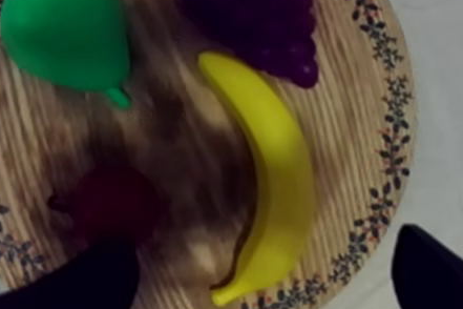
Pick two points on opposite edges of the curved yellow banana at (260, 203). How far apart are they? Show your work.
Physical size ~ 12.2 cm
Opposite edges: (253, 71), (265, 287)
Size in the image = sqrt((265 - 253)**2 + (287 - 71)**2) = 216 px
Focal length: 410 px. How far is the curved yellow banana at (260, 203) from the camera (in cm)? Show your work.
Distance from the camera = focal length * physical size / size in the image = 410 * 12.2 / 216 = 23.2 cm
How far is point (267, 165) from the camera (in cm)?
21.4
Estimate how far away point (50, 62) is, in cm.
16.6
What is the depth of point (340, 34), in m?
0.249
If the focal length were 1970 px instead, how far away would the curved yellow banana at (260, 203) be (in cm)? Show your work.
Distance from the camera = focal length * physical size / size in the image = 1970 * 12.2 / 216 = 111.3 cm
